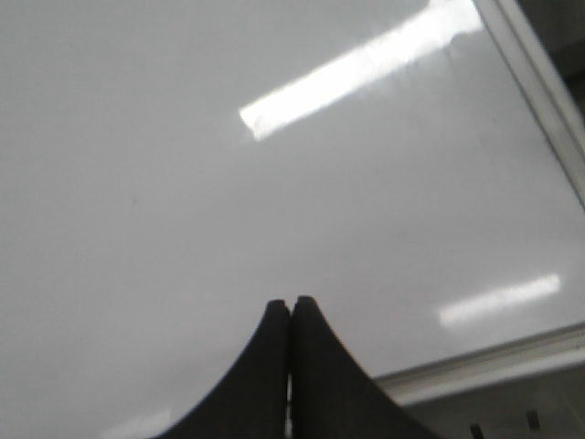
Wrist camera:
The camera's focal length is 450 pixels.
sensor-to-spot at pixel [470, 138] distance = 0.246 meters
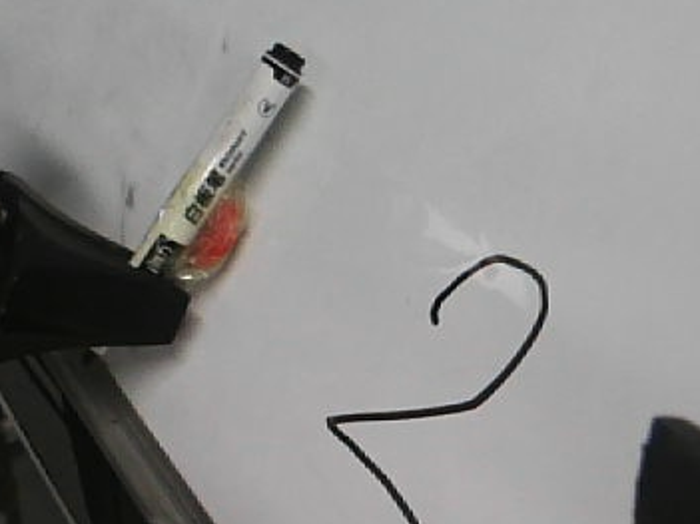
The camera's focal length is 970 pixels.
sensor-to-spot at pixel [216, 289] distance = 0.363 meters
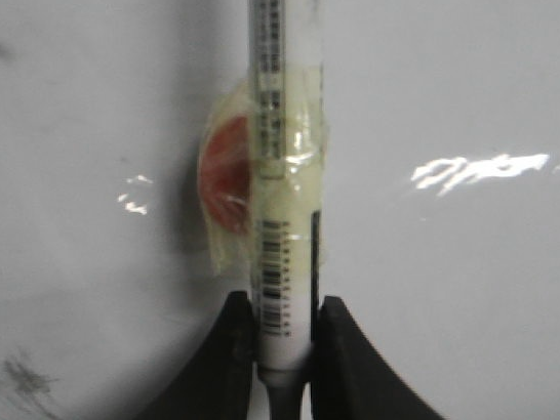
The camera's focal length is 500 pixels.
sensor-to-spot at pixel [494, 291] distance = 0.173 meters
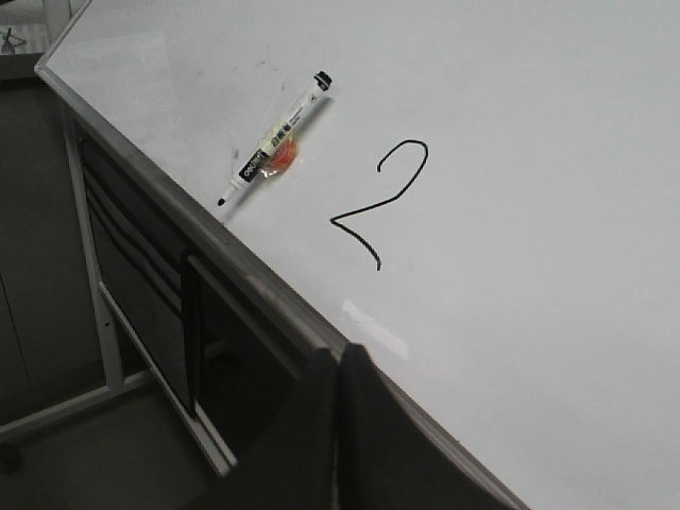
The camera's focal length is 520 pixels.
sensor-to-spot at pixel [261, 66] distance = 0.500 meters
